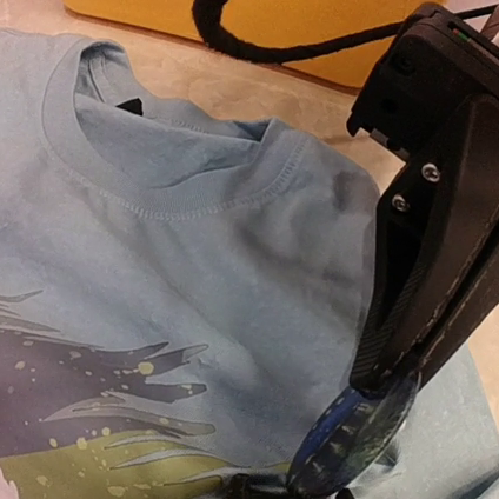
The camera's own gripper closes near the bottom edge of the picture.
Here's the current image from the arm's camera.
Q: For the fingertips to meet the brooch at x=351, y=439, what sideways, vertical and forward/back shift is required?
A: 0.015 meters to the right; 0.016 meters up; 0.002 meters forward
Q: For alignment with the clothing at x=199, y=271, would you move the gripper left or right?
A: left
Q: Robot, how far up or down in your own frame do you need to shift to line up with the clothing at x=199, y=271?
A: 0.011 meters up
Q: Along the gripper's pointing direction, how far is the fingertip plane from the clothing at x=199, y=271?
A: about 0.105 meters
